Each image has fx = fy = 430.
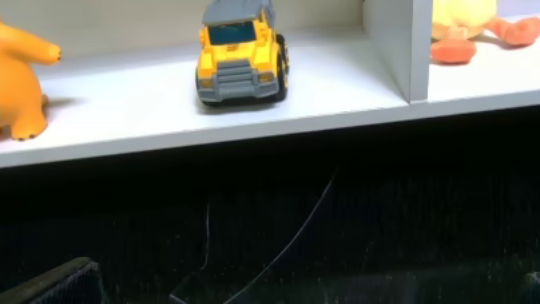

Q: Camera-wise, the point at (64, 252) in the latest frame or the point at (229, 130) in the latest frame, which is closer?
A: the point at (229, 130) in the latest frame
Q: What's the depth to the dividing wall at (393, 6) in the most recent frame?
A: 30.8 centimetres
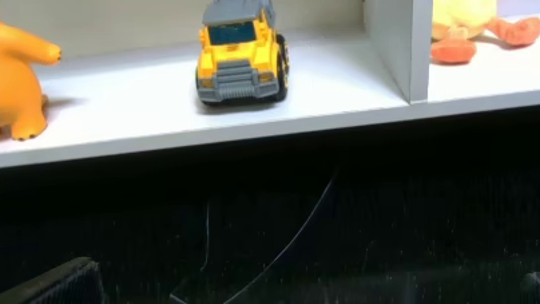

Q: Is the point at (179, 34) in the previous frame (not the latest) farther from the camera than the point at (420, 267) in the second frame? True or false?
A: true
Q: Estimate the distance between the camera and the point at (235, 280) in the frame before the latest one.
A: 30.4 centimetres
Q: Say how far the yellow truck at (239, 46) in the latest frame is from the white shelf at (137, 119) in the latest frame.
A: 9.6 centimetres
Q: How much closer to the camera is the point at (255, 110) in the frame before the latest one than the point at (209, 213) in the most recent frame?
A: 6.0 centimetres
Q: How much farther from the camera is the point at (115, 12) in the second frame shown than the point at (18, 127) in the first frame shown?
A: 12.9 centimetres
